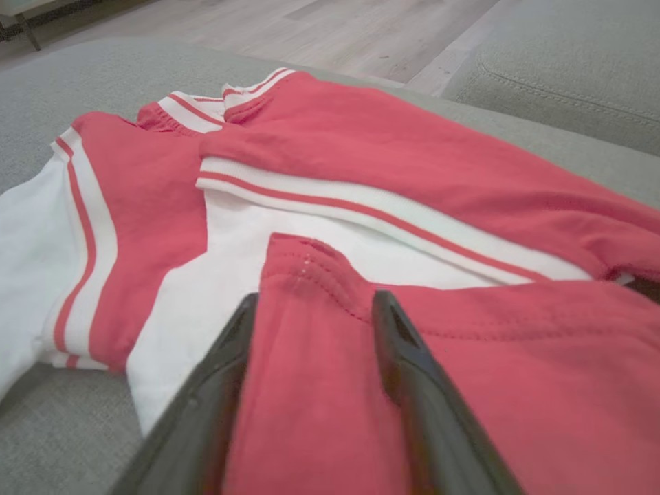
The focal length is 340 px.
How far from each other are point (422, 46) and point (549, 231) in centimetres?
134.6

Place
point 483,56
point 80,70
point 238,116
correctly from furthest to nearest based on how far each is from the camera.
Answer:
1. point 483,56
2. point 80,70
3. point 238,116

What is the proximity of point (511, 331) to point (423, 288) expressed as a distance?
33mm

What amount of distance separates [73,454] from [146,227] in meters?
0.09

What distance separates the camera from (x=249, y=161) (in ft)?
0.55

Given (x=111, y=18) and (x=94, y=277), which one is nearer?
(x=94, y=277)

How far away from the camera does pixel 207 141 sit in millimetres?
171

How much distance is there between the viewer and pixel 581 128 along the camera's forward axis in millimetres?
372

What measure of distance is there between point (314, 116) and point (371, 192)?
0.226 ft

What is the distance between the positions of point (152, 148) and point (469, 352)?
18.1 cm

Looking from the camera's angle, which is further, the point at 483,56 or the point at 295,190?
the point at 483,56

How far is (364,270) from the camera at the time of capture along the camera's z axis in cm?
13.9

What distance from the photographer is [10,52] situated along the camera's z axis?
141.7cm

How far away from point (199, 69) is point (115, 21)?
1816 mm

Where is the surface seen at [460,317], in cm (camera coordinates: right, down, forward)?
(4.6, 2.5, 12.0)

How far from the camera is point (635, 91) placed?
0.35m

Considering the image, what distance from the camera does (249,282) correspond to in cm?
12.3

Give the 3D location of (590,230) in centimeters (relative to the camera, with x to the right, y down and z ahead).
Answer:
(10.3, -0.6, 13.8)

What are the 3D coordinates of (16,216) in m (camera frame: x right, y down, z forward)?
(-0.162, -0.017, 0.166)

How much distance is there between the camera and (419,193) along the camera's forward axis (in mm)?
151

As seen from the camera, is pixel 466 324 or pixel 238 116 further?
pixel 238 116

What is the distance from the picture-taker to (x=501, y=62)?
1.331 feet

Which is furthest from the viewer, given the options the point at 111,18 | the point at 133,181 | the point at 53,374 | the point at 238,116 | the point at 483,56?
the point at 111,18
